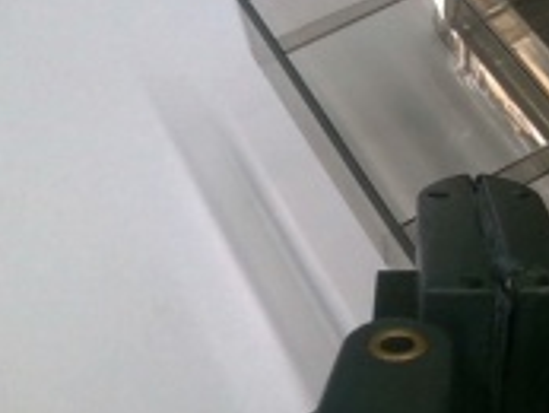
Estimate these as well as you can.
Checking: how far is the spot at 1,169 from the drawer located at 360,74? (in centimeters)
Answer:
11.8 cm.
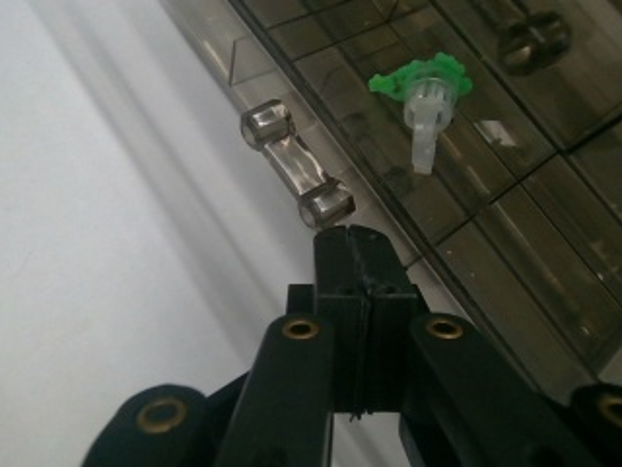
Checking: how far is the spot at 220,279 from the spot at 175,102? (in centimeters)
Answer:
7.1 cm.
